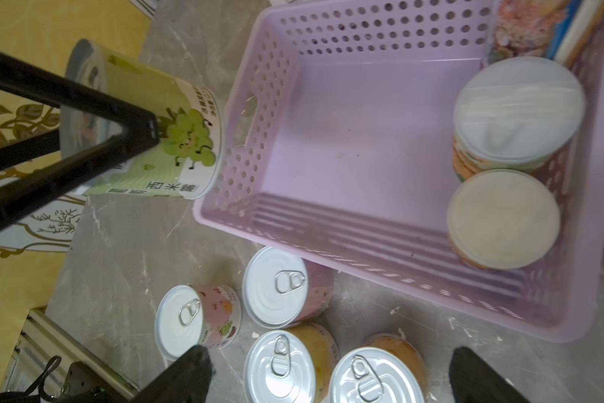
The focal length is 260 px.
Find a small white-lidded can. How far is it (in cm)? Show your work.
Position in the image: (377, 398)
Opposite edges: (329, 394), (422, 394)
Span in the image = 422 - 329 = 93 px
Real span ~ 7.3 cm
Distance = focal length * real span / span in the image = 260 * 7.3 / 93 = 20.4 cm
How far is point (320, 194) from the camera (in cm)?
32.5
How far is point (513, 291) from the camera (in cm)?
22.9
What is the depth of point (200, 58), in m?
0.49
